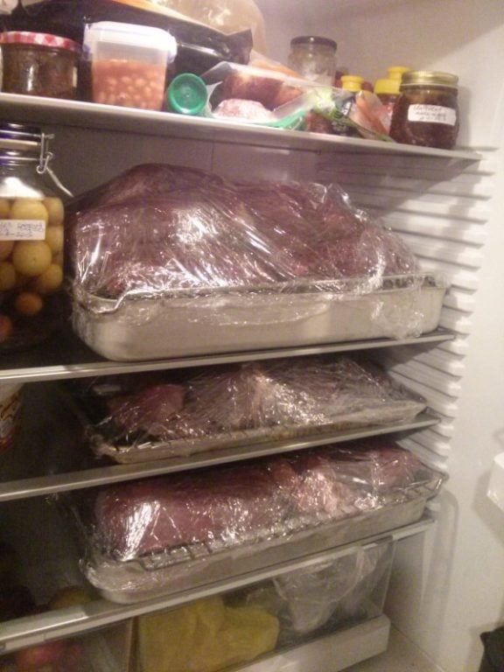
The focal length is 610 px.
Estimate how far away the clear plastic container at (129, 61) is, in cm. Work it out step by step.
Endpoints: (83, 48), (176, 48)
True size ~ 12.8 cm
Size in pixels = 176 - 83 = 93 px
Depth = focal length * true size / size in pixels = 610 * 12.8 / 93 = 84.0 cm
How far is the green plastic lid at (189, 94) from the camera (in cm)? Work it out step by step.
Endpoints: (187, 73), (187, 115)
True size ~ 6.2 cm
Size in pixels = 115 - 73 = 42 px
Depth = focal length * true size / size in pixels = 610 * 6.2 / 42 = 90.0 cm
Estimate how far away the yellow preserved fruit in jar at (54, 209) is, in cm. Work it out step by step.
Endpoints: (51, 197), (58, 225)
True size ~ 3.9 cm
Size in pixels = sqrt((58 - 51)**2 + (225 - 197)**2) = 29 px
Depth = focal length * true size / size in pixels = 610 * 3.9 / 29 = 82.0 cm
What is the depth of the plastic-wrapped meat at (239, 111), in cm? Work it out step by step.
Endpoints: (216, 107), (273, 116)
True size ~ 9.1 cm
Size in pixels = sqrt((273 - 216)**2 + (116 - 107)**2) = 58 px
Depth = focal length * true size / size in pixels = 610 * 9.1 / 58 = 95.7 cm
